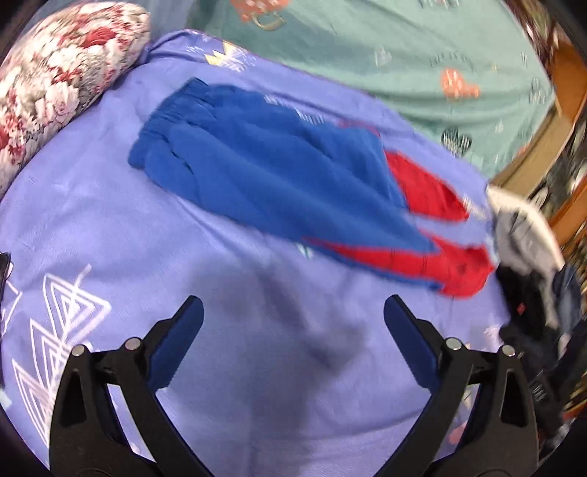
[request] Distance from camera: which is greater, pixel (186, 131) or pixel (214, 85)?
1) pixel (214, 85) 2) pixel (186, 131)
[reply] 1
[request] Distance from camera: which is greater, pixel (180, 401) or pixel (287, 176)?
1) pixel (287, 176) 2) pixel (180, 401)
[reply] 1
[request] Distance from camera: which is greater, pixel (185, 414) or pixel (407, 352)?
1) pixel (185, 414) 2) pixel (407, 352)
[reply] 1
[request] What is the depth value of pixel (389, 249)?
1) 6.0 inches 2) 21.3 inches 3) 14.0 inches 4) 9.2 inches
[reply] 4
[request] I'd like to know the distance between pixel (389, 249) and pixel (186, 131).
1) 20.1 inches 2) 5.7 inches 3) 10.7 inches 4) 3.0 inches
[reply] 3
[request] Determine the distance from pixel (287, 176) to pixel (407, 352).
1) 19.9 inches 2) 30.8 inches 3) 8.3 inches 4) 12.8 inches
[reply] 3
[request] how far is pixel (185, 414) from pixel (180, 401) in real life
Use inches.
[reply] 0.4 inches
